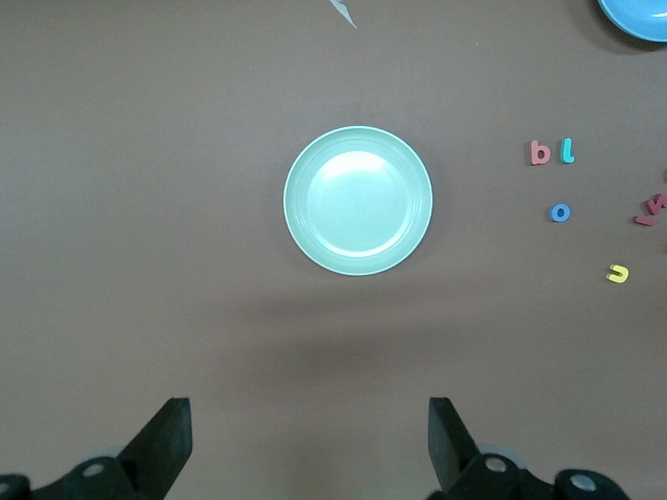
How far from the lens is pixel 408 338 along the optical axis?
1.926 feet

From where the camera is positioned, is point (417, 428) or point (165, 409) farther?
point (417, 428)

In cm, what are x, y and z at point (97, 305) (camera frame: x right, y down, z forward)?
(-35.1, 7.5, 58.7)

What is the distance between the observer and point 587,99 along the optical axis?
1.766 ft

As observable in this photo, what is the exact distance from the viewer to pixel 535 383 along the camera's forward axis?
1.951 feet

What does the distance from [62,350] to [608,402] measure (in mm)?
819

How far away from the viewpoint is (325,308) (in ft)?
1.912

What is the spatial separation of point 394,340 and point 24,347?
0.550m

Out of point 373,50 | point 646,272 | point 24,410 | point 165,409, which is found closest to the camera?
point 165,409

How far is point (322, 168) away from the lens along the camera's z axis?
549mm

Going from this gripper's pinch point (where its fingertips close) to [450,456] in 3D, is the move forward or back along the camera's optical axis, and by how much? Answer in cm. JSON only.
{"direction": "back", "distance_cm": 4.4}

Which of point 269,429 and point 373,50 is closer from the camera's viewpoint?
point 373,50

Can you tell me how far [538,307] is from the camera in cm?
57.9

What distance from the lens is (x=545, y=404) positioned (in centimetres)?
59.9

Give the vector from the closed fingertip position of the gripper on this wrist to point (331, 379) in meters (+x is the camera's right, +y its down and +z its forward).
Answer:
(0.003, 0.123, 0.433)

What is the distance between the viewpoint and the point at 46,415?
0.611 metres

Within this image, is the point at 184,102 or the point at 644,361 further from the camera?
the point at 644,361

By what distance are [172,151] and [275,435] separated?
0.443 meters

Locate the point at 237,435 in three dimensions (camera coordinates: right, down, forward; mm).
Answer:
(-152, 277, 613)

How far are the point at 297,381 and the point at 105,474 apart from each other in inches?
20.28

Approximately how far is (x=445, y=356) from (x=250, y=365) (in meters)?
0.287

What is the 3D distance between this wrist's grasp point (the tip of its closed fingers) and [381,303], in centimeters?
42.3

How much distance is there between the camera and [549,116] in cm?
54.2

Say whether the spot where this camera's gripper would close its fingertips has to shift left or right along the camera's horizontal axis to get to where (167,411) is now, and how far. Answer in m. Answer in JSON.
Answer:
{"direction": "left", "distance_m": 0.047}

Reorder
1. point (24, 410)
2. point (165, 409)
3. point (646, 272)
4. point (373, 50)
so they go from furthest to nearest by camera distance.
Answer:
point (24, 410) → point (646, 272) → point (373, 50) → point (165, 409)

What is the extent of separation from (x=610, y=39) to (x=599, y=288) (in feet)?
1.100

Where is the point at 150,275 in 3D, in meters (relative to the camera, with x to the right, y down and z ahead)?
(-0.268, 0.030, 0.580)
